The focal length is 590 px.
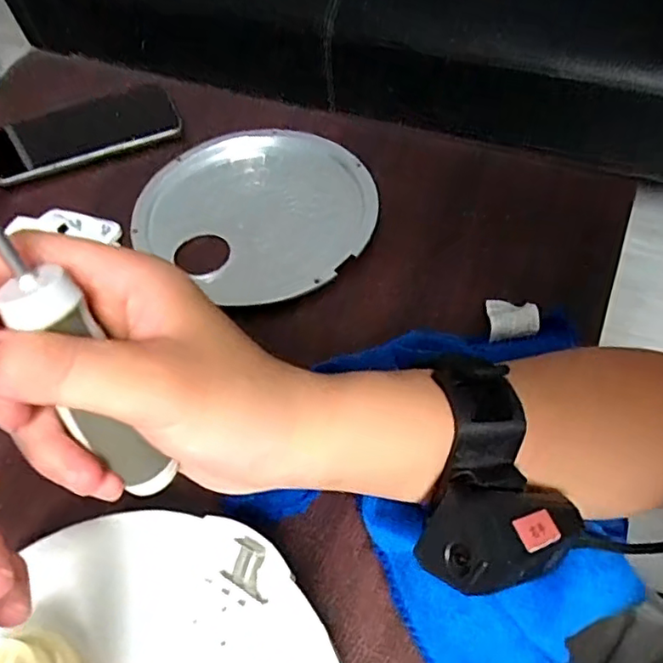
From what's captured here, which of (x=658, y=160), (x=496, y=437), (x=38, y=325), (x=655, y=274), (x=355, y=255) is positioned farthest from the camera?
(x=655, y=274)

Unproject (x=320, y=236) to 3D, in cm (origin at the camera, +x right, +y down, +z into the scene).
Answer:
(-0.8, -7.0, 43.8)

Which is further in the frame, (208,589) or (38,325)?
(208,589)

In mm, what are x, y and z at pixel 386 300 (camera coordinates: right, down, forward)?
(36, -21, 395)

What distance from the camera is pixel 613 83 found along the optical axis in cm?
101.9

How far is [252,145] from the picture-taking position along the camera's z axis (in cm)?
49.6

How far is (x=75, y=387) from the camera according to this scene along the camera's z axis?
161mm

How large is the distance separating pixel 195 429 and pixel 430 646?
16.5cm

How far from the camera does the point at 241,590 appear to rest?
274mm

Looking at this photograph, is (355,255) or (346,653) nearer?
(346,653)

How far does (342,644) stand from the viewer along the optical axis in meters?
0.289

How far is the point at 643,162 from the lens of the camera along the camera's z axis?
118.6 centimetres

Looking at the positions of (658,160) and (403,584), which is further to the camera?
(658,160)

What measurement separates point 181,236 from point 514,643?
1.104 ft

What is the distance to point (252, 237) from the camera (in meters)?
0.447

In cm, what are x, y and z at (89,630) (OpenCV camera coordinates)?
(-11.4, 14.1, 28.0)

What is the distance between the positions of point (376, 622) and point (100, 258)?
22.2cm

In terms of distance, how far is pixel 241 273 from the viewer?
424mm

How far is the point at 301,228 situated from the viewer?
1.463 feet

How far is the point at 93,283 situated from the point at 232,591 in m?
0.164

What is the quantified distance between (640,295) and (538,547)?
125.0cm

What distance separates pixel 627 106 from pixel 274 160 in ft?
2.813

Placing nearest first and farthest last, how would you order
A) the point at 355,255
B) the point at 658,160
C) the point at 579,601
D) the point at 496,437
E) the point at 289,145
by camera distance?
1. the point at 496,437
2. the point at 579,601
3. the point at 355,255
4. the point at 289,145
5. the point at 658,160
